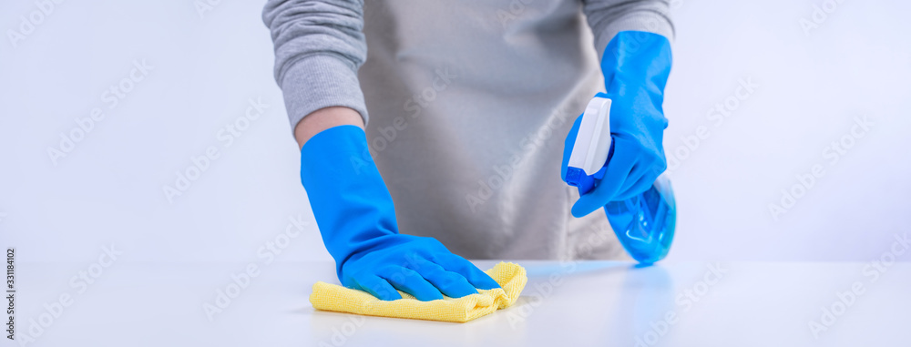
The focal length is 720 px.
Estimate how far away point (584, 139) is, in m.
0.74
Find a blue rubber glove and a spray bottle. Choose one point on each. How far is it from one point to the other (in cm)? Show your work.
Blue rubber glove: at (375, 226), depth ≈ 78.5 cm
Spray bottle: at (635, 211), depth ≈ 93.5 cm
Gap across the image ≈ 32.2 cm
Depth gap = 93.5 − 78.5 = 15.0 cm
Total distance = √(gap across the image² + depth gap²) = √(32.2² + 15.0²) = 35.5 cm
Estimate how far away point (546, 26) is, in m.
1.11
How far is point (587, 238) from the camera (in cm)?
116.2
